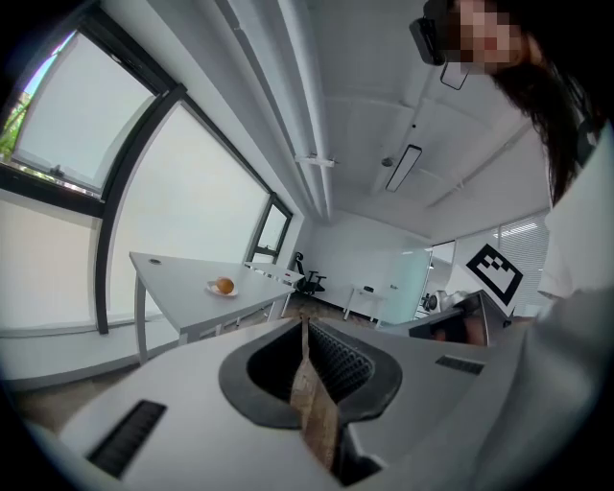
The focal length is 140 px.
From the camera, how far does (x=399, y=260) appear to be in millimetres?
2528

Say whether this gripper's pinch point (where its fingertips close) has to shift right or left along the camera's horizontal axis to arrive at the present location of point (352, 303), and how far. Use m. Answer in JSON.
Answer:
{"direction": "right", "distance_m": 0.834}

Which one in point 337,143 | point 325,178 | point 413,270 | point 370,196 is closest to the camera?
point 337,143

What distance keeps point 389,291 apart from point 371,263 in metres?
0.65

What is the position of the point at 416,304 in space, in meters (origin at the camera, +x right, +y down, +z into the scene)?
(2.090, 1.128, 2.285)

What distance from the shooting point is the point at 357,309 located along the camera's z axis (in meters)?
2.54

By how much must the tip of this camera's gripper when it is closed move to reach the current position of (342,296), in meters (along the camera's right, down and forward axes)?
(0.639, 0.889, 2.439)

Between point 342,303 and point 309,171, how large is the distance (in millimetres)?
2269

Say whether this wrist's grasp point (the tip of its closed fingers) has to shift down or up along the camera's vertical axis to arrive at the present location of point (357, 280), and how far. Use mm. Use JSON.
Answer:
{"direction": "down", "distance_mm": 601}

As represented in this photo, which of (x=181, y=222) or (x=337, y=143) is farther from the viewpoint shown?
(x=337, y=143)

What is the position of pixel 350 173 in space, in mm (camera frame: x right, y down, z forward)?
(451, -771, 1403)

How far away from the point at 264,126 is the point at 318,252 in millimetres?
2162

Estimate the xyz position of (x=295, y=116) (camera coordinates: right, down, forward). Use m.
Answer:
(-0.067, -0.724, 0.648)

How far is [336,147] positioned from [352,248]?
6.294ft

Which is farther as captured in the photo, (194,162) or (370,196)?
(370,196)

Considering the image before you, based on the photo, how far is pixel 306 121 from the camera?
2.366ft

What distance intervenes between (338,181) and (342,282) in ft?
5.78

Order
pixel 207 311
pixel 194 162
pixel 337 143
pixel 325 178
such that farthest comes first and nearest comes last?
pixel 325 178 > pixel 337 143 > pixel 194 162 > pixel 207 311

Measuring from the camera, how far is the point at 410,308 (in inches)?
91.00

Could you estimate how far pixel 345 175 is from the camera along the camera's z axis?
1458 mm

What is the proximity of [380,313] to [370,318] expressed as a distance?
0.21 metres

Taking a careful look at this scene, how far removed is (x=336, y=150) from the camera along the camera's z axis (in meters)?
1.13

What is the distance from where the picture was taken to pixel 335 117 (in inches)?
31.80

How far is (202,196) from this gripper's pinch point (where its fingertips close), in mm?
819

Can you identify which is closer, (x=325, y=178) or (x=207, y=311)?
(x=207, y=311)

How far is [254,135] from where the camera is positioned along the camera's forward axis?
745mm

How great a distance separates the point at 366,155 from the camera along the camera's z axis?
110.5cm
